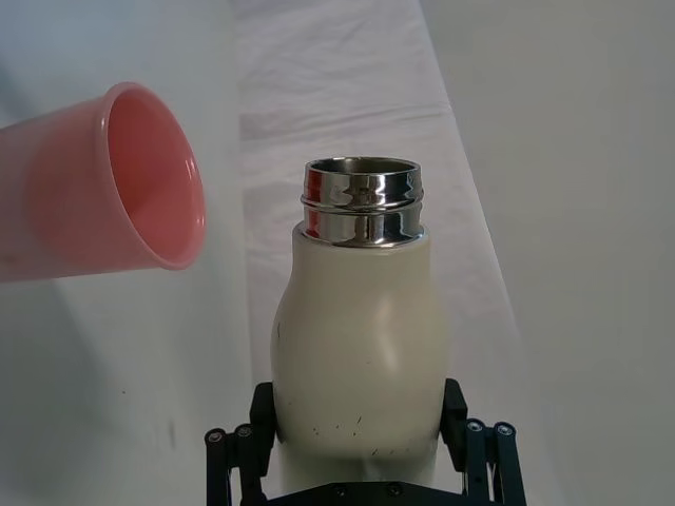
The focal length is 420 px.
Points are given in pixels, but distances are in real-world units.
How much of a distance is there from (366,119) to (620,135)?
555 mm

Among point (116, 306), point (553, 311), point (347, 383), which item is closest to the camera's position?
point (347, 383)

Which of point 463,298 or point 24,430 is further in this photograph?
point 463,298

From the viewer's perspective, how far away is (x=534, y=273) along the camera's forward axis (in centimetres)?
76.5

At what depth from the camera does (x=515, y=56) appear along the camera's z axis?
3.095 feet

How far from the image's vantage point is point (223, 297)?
404 mm

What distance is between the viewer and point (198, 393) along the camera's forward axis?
12.61 inches

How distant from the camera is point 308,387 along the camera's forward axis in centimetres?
14.2

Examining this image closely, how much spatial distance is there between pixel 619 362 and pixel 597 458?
161mm

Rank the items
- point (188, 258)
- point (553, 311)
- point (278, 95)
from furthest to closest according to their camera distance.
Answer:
point (553, 311) → point (278, 95) → point (188, 258)

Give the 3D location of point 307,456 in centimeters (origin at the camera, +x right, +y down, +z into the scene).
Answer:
(-1.2, 7.2, 15.0)

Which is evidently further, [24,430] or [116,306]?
[116,306]

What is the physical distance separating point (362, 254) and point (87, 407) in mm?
170

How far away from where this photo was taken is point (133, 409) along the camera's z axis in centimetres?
23.9

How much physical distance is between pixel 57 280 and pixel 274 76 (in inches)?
22.69

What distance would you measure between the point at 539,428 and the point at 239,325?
0.342m

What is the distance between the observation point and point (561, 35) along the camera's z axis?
0.917 meters

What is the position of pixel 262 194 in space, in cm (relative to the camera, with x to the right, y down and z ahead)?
(-11.5, -9.5, 60.3)

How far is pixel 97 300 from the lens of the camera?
22.6 centimetres

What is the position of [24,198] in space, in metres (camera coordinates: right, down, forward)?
(-0.097, -0.019, 0.126)

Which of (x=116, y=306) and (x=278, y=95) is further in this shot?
(x=278, y=95)

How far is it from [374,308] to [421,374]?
3.0 cm

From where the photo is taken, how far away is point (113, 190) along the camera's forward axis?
12.1 centimetres
